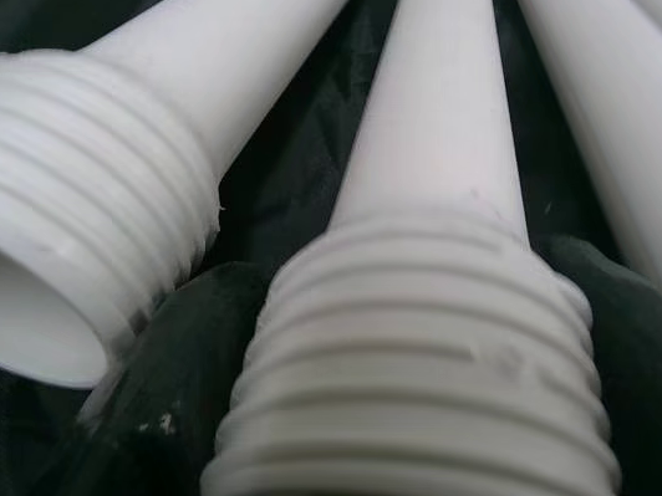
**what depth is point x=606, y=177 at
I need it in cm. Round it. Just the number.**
10

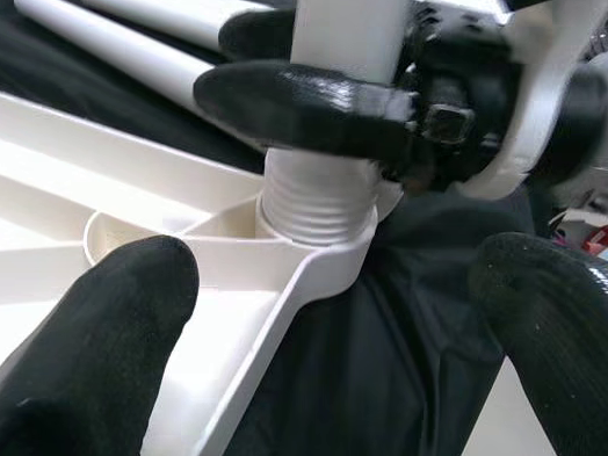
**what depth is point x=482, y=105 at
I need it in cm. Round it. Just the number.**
14

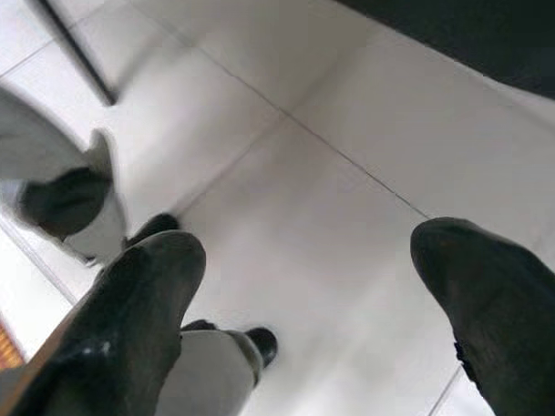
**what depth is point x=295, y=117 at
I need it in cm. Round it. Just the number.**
83

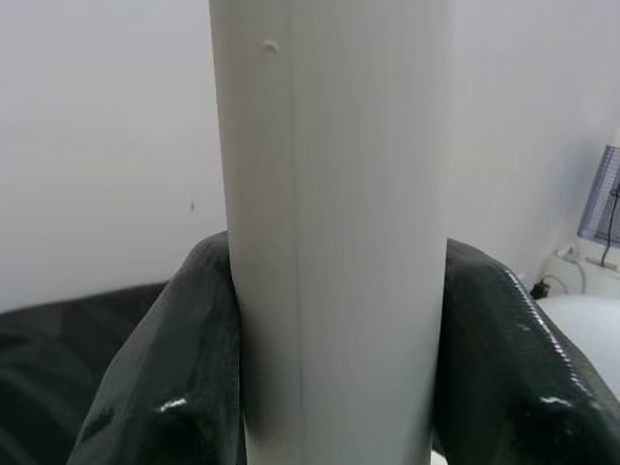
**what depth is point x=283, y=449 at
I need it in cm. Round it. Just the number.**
8

